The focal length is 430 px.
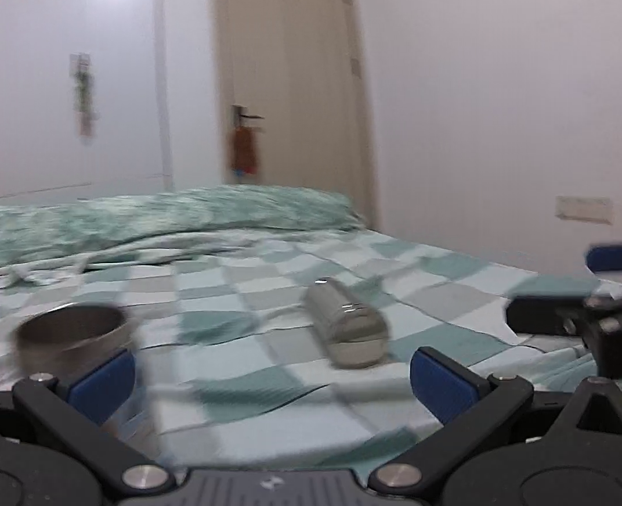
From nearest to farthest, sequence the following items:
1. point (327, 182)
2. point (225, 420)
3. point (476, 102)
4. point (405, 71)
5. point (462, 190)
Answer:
1. point (225, 420)
2. point (476, 102)
3. point (462, 190)
4. point (405, 71)
5. point (327, 182)

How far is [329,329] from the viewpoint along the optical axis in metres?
0.394

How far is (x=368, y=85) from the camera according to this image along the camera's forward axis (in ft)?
8.268

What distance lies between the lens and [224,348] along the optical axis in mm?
465

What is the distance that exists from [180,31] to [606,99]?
2045 mm

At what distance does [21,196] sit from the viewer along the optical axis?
72.45 inches

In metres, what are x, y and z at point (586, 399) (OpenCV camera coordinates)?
(0.063, 0.033, 0.080)

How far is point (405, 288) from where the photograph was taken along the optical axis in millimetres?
613

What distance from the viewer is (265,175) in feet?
7.680

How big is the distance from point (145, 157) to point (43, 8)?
1064mm

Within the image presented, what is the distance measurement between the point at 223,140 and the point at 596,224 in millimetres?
1822

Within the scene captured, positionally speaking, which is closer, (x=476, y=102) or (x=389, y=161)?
(x=476, y=102)

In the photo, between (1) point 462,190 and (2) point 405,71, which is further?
(2) point 405,71

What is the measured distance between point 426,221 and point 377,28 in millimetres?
1190

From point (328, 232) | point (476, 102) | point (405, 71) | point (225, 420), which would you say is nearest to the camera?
point (225, 420)

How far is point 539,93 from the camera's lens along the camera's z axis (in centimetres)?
144.8

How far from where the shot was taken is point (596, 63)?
1.174 metres

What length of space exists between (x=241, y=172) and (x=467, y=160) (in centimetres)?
116.5

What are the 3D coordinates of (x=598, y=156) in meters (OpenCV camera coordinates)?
(1.023, -0.329, 1.262)

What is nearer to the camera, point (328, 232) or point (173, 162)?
point (328, 232)

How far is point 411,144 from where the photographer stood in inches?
89.57

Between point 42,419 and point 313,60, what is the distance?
257.1cm

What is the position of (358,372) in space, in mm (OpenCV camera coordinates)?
(45, 110, 388)
